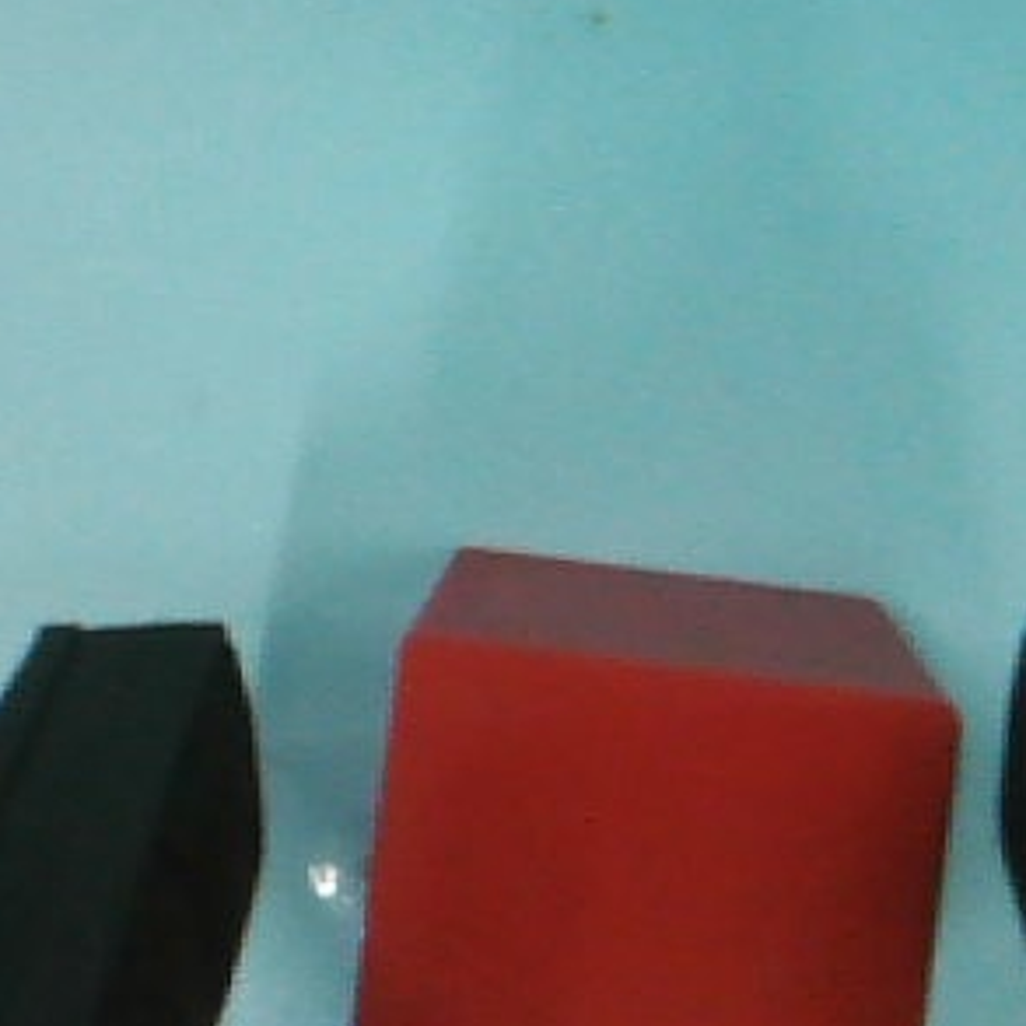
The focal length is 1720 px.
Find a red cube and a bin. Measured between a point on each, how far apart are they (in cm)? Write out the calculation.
Red cube: at (653, 866), depth ≈ 11.1 cm
Bin: at (544, 12), depth ≈ 14.8 cm
Difference across the image ≈ 6.1 cm
Depth difference = 14.8 − 11.1 = 3.7 cm
Distance = √(difference across the image² + depth difference²) = √(6.1² + 3.7²) = 7.1 cm
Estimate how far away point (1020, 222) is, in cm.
14.8
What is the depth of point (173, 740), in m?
0.099
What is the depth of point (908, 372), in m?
0.147
